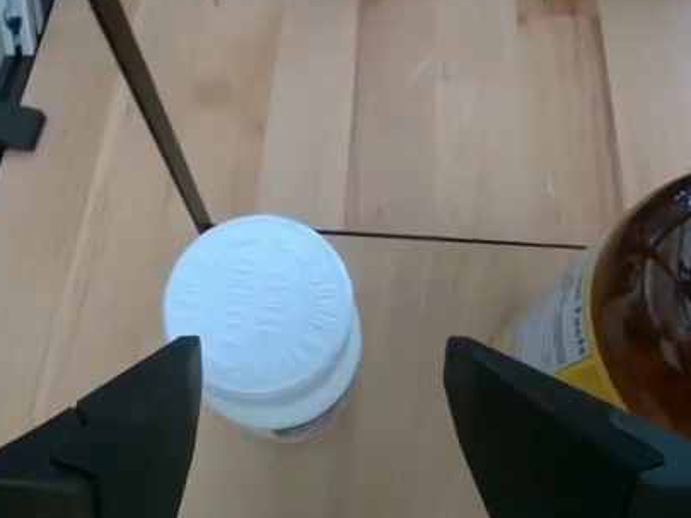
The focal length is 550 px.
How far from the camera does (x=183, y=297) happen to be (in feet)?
0.417

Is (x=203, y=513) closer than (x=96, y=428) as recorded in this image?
No

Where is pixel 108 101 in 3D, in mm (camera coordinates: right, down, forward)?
(-139, -93, 312)

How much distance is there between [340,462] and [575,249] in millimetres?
153

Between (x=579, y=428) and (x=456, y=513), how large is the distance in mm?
185

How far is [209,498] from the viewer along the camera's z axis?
232 mm

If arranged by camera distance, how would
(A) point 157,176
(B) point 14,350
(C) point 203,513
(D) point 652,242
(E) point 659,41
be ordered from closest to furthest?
1. (D) point 652,242
2. (C) point 203,513
3. (B) point 14,350
4. (A) point 157,176
5. (E) point 659,41

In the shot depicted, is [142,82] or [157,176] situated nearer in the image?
[142,82]

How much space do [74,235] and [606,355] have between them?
0.836ft

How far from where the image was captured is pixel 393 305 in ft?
0.874

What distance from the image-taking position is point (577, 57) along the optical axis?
33.2cm

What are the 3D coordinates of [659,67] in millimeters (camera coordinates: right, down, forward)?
(172, -106, 330)

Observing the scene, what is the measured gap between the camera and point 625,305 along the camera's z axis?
11.7 cm

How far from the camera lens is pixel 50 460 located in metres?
0.057

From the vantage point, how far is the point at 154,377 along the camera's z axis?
0.082 m

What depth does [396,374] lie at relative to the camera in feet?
0.838

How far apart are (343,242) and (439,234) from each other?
0.158 feet

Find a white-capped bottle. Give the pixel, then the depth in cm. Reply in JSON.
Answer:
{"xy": [260, 317], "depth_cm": 12.6}
